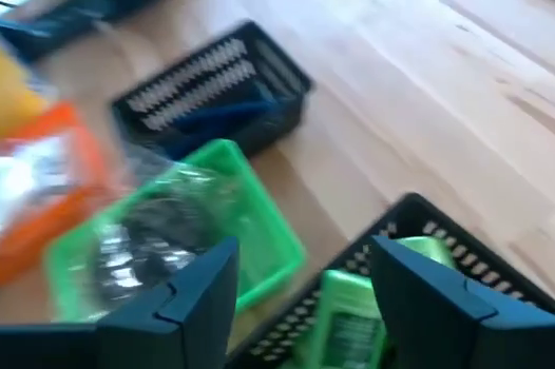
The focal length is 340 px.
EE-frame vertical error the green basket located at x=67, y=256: down: 3.0 inches
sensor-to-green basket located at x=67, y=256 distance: 9.6 inches
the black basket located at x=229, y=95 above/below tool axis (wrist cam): up: 0.9 inches
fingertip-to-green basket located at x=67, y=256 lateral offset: left: 6.4 inches
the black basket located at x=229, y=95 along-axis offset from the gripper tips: 10.2 inches
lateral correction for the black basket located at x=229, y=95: left
